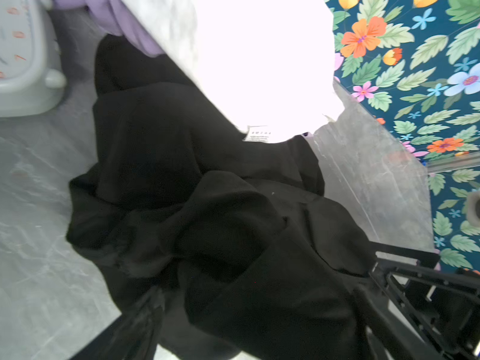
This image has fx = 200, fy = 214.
How far do I shift left or right to line up with the lavender garment seen at (112, 15)? Round it.
0.13 meters to the left
i need the depth for the white garment seen at (253, 53)
Round it.
0.19 meters
How far must the end effector travel sideways and vertically to aim directly at the white garment seen at (253, 53)? Round it.
0.00 meters to the left, then 0.11 meters up
can u tell if the white rounded-square clock seen at (23, 78) is left or right of gripper
Left
Suppose you drive the end effector forward by 0.2 meters. Would you still come up short of the white rounded-square clock seen at (23, 78)?
No
